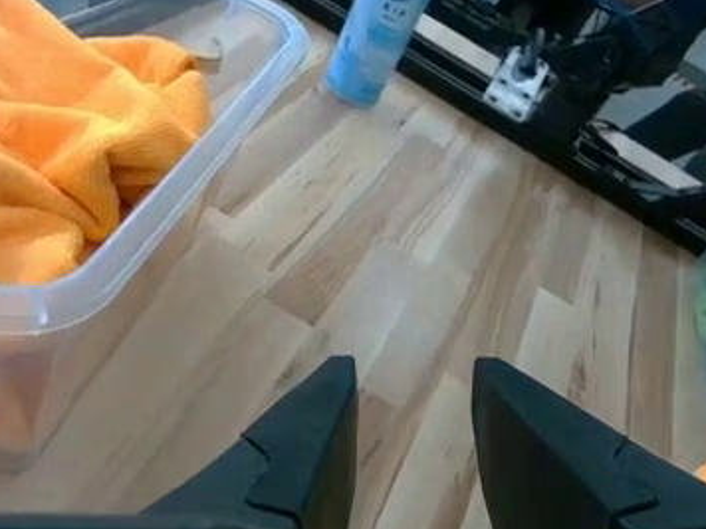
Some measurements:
Query: Depth reading at pixel x=486, y=157?
Result: 64.5 cm
Query: how about the spray can seen at x=389, y=6, is it farther than 100 cm from the camera
Write 1 for yes and 0 for no.
Result: 0
Query: nearer the camera? pixel x=675, y=298 or pixel x=520, y=349
Result: pixel x=520, y=349
Query: Relative to the camera, is pixel x=423, y=278 nearer than pixel x=2, y=242? Write 1 for yes and 0 for no.
Result: 0
Query: Depth reading at pixel x=82, y=209?
Result: 26.4 cm
